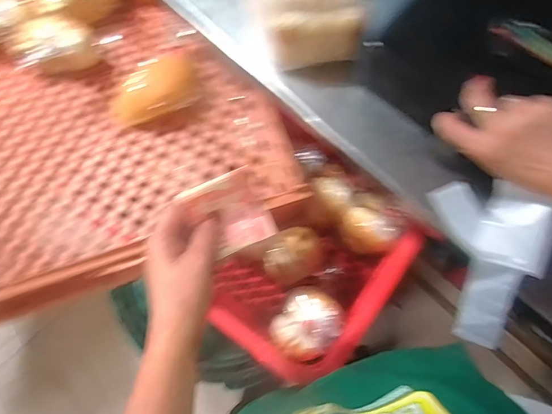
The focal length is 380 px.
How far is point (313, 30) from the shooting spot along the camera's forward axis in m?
0.46

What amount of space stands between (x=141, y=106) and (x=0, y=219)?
27.1cm

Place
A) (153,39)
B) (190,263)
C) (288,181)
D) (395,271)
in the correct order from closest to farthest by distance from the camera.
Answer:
(190,263) → (395,271) → (288,181) → (153,39)

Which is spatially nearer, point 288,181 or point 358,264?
point 288,181

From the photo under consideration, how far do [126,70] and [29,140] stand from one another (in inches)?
7.59

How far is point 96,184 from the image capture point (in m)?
0.60

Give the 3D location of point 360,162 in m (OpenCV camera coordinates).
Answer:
(0.106, -0.057, 0.487)

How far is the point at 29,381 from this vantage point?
3.853ft

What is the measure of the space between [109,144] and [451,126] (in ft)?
1.65

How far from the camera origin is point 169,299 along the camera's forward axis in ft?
1.00

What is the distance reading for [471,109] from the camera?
383 mm

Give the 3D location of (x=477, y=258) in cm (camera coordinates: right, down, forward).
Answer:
(21.6, 5.5, 41.2)

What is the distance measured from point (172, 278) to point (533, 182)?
13.40 inches

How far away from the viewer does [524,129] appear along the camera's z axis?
0.36 metres

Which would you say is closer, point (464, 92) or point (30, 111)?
point (464, 92)

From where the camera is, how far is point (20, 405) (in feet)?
3.80

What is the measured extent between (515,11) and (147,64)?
0.54 meters

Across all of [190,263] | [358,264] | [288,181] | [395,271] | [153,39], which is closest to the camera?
[190,263]

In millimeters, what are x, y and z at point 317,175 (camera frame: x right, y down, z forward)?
(70, -53, 645)

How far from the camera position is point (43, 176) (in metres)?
0.61

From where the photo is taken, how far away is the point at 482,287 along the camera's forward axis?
1.348ft

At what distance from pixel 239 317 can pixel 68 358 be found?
30.87 inches

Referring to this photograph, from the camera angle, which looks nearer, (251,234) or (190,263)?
(190,263)
